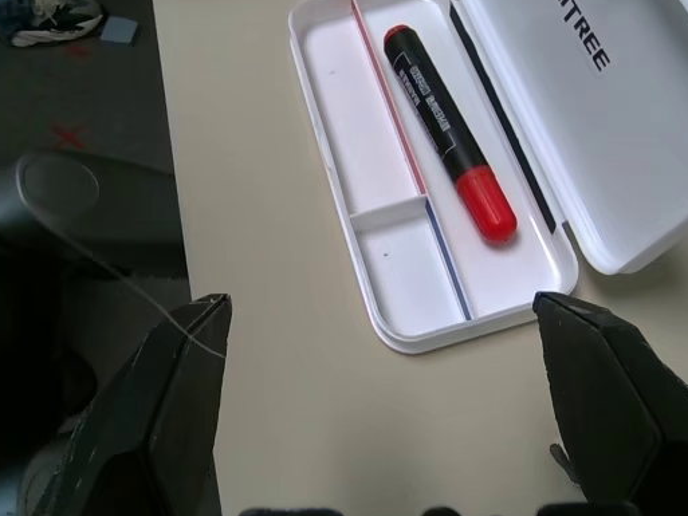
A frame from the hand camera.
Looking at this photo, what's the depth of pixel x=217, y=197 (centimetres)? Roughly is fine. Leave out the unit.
26
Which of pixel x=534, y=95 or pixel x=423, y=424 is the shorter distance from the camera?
pixel x=423, y=424
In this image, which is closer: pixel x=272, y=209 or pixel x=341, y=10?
pixel x=272, y=209
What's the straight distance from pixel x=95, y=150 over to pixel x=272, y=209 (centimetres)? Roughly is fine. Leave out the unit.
110
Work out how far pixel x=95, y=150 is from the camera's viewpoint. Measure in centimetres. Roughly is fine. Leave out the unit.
119
